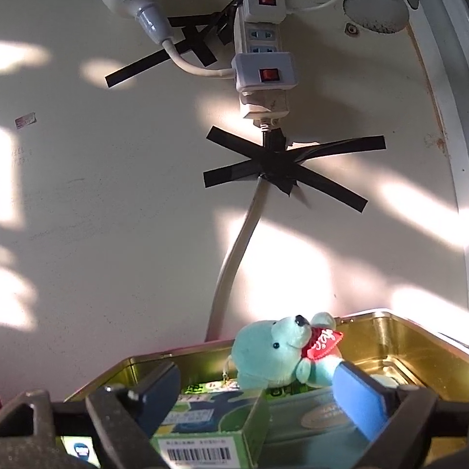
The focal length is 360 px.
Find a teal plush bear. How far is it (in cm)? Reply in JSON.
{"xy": [285, 350], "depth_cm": 32.4}
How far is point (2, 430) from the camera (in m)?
0.065
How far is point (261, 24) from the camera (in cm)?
34.9
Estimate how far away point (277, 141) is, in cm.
40.6
